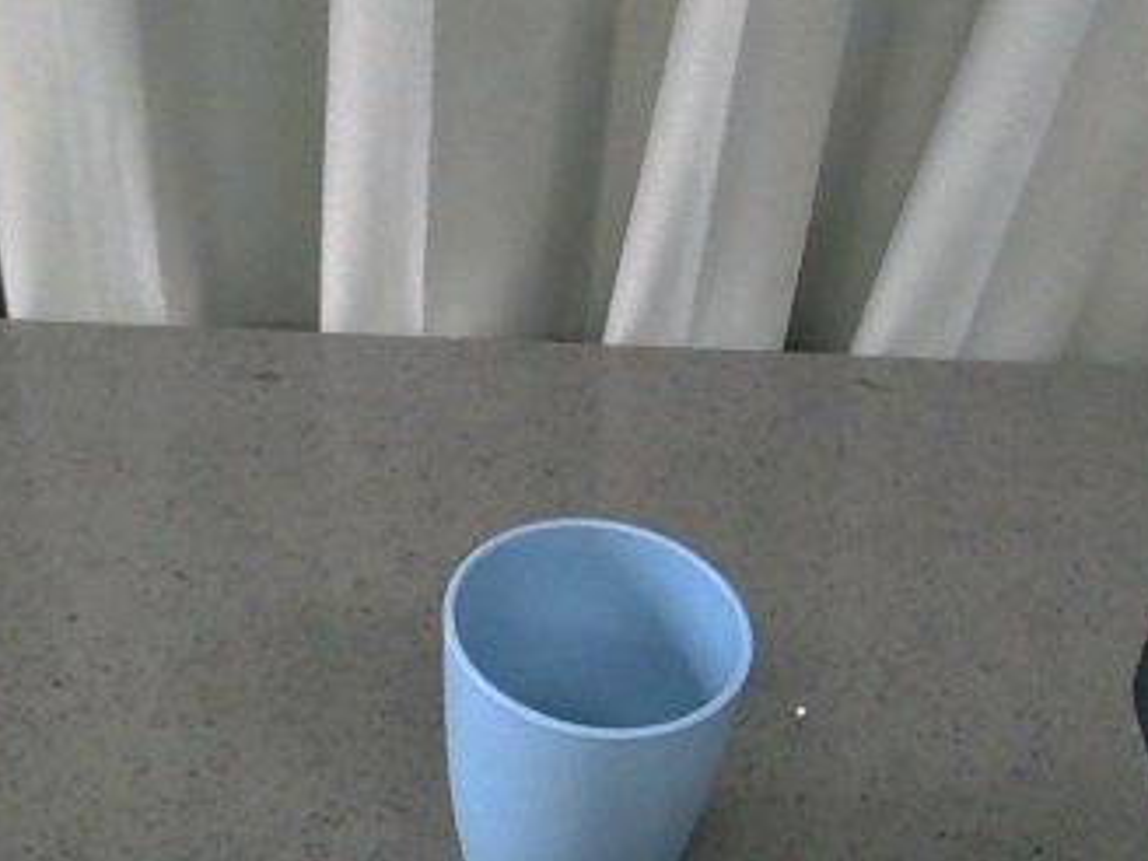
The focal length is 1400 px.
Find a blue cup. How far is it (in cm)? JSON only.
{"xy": [596, 638], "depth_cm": 40.5}
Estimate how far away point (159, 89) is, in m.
0.61
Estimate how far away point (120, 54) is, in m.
0.59
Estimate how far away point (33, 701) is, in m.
0.47
